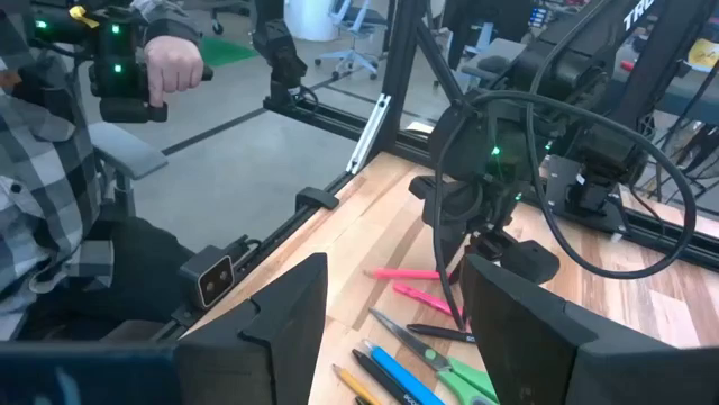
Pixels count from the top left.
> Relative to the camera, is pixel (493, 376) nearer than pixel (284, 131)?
yes
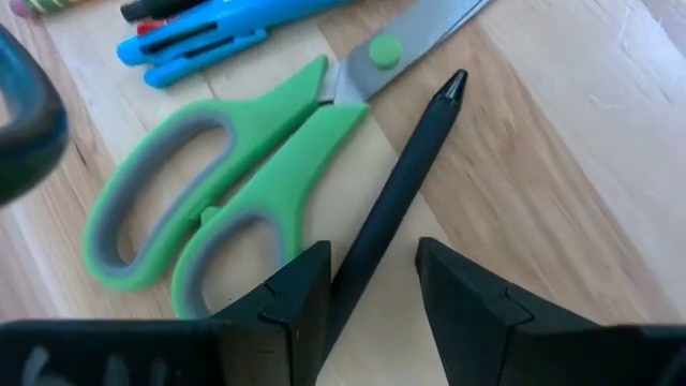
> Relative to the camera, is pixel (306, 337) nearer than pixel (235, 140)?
yes
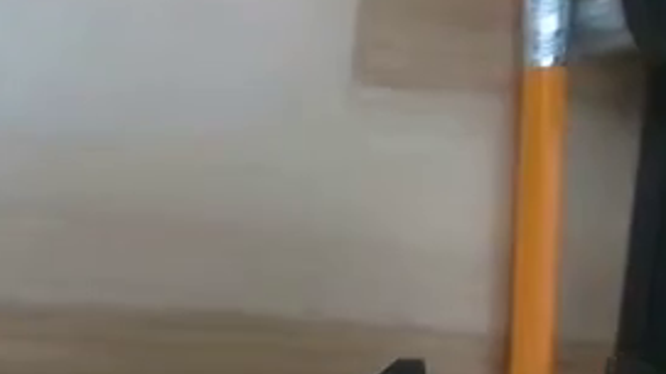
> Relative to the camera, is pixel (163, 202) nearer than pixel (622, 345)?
yes
